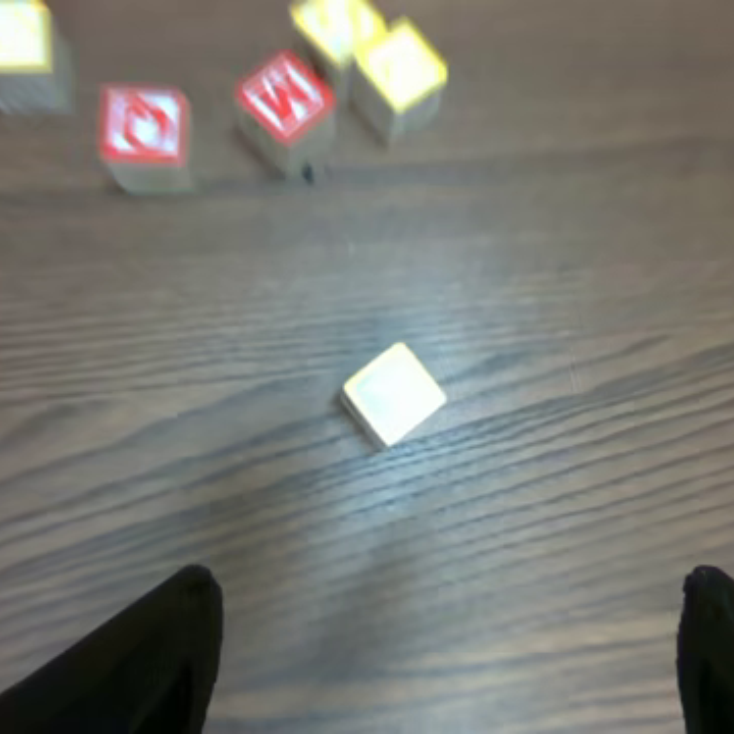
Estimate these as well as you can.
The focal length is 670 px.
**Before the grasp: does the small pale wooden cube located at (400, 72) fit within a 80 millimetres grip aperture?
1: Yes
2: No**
1

